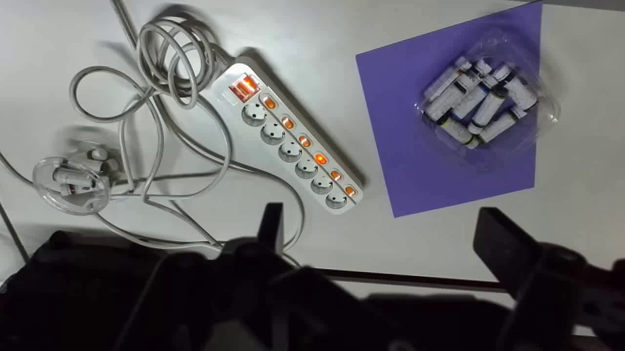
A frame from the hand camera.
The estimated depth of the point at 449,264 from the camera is 78 cm.
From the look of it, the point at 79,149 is 63 cm from the camera.
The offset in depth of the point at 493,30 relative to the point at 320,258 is -27 cm.
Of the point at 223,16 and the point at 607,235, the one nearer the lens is the point at 223,16.
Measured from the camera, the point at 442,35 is 52 cm away.
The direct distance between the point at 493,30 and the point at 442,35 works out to 7 cm.
